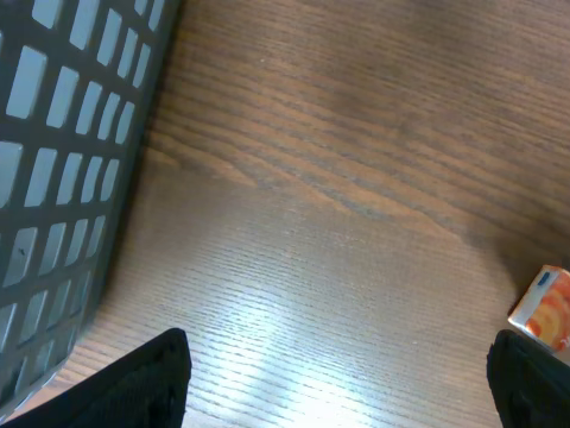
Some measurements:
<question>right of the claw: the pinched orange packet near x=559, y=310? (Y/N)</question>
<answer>Y</answer>
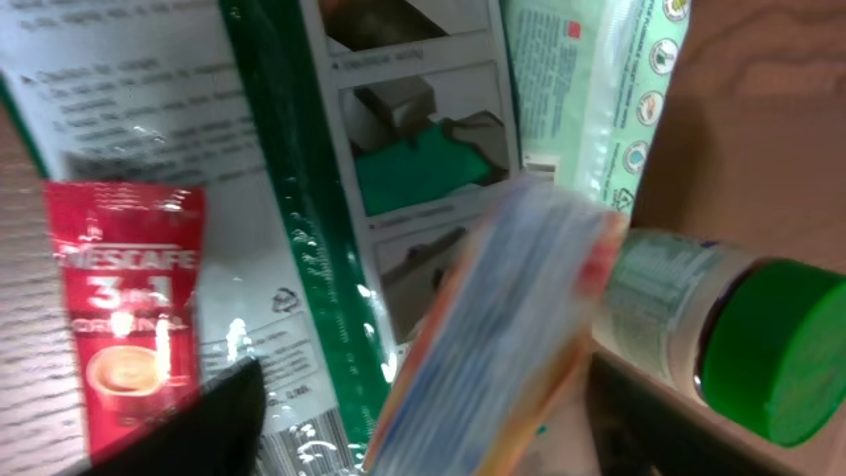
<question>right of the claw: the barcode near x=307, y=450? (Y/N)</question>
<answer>N</answer>
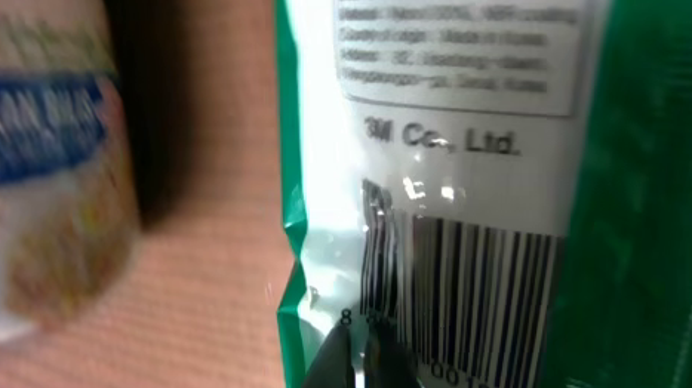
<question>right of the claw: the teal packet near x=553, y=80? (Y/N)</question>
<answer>Y</answer>
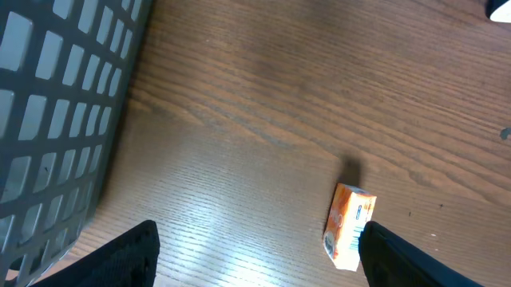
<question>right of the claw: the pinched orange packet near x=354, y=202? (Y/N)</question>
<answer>Y</answer>
